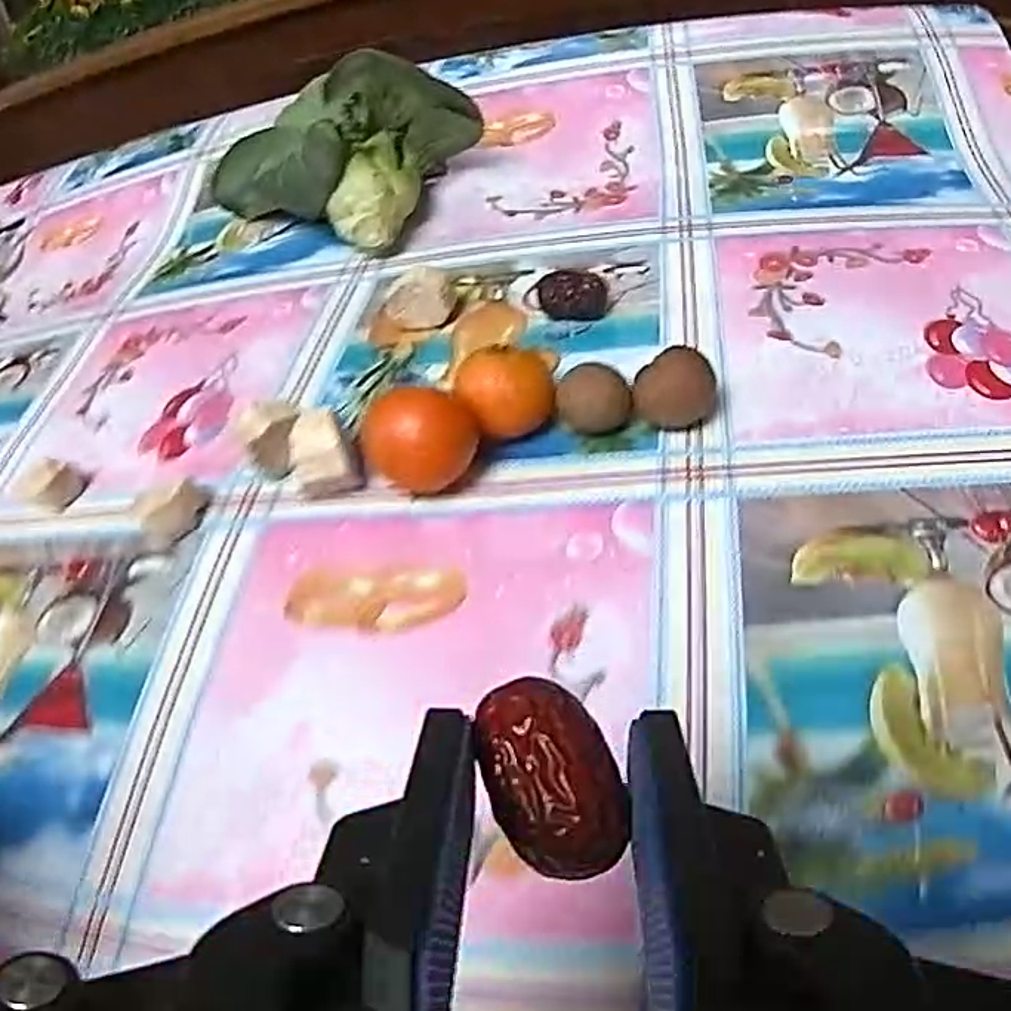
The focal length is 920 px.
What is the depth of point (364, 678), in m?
0.225
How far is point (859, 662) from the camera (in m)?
0.201
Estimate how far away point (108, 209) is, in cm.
49.1
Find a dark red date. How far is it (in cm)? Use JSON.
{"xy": [557, 794], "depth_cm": 11.1}
